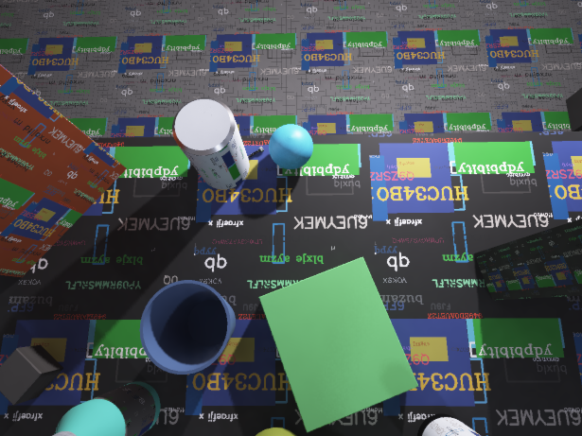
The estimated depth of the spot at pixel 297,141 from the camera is 0.458 m.
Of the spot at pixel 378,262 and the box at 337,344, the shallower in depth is the box at 337,344.
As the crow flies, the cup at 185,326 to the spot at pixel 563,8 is 1.552 m.
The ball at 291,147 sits 0.458 m from the camera.
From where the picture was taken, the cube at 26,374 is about 0.415 m away.
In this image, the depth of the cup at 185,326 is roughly 0.453 m.
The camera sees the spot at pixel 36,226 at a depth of 0.444 m.
